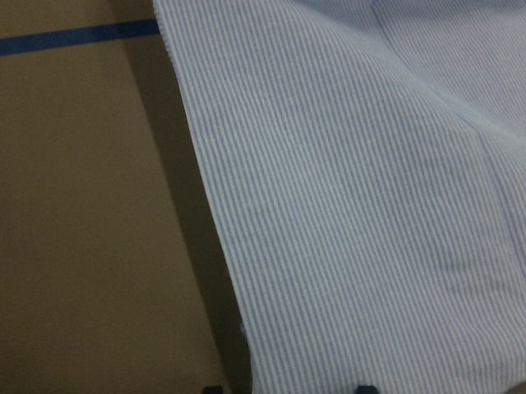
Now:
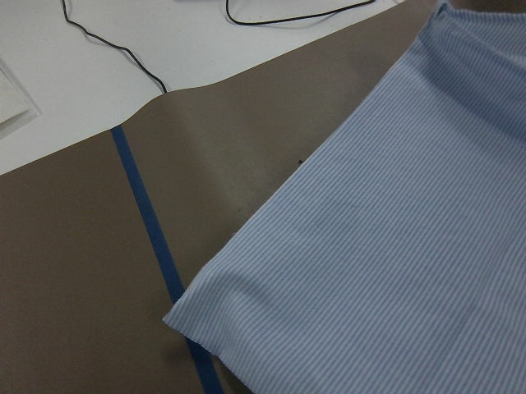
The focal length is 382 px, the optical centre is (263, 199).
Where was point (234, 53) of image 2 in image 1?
out of view
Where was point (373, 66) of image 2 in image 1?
out of view
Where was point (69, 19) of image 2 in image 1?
out of view
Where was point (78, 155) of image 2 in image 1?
out of view
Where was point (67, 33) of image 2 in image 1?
out of view
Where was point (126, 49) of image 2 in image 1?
out of view
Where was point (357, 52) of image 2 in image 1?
out of view
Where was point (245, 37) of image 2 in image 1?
out of view
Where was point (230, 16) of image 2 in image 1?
out of view
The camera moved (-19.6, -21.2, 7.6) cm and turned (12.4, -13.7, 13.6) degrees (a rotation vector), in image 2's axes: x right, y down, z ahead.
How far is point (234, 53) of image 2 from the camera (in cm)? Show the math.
In image 1: out of view, so can't triangulate
Depth: about 52.7 cm
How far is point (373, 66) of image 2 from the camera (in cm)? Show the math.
In image 1: out of view, so can't triangulate
Depth: about 33.3 cm
